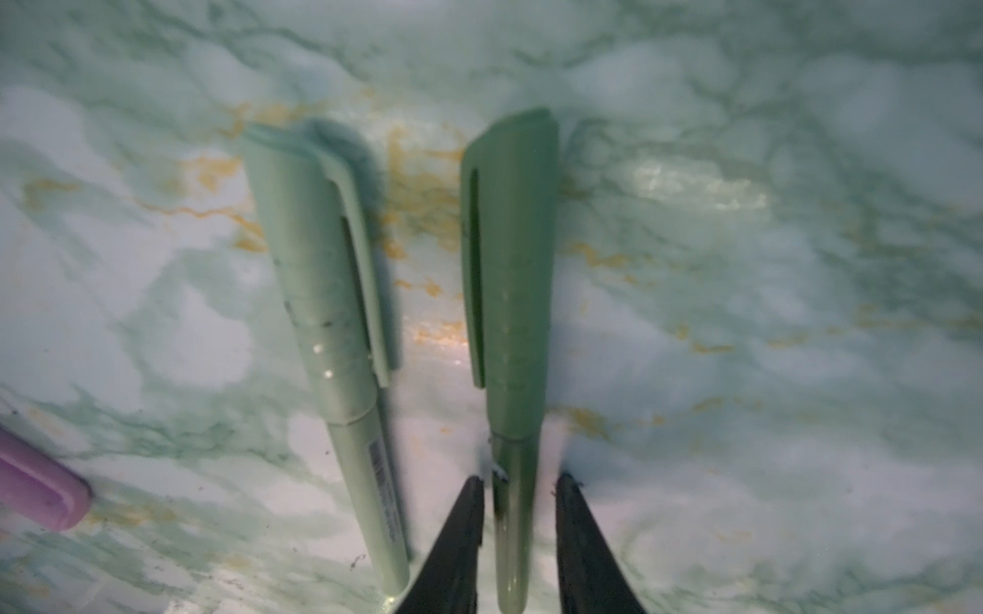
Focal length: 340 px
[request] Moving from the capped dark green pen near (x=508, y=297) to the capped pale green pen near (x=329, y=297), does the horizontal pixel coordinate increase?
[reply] No.
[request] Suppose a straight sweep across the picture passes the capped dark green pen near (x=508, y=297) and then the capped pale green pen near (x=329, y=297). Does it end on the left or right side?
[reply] Left.
